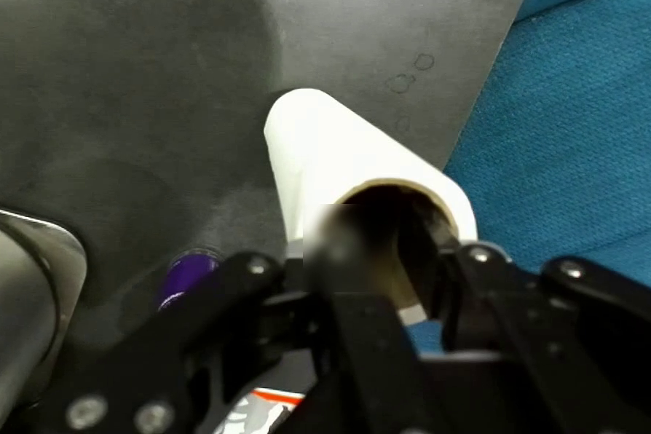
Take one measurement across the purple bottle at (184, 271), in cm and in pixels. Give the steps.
Real size ≈ 5.0 cm
Endpoints: (160, 291), (212, 249)
Size in pixels = √((212 − 160)² + (291 − 249)²) = 67 px
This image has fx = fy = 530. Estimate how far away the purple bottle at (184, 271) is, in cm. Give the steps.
Depth = focal length × real size / size in pixels = 530 × 5.0 / 67 = 39.6 cm
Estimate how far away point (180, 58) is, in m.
0.350
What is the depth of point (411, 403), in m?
0.073
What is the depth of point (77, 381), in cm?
8.6
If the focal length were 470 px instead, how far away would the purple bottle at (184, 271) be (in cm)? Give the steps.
Depth = focal length × real size / size in pixels = 470 × 5.0 / 67 = 35.1 cm
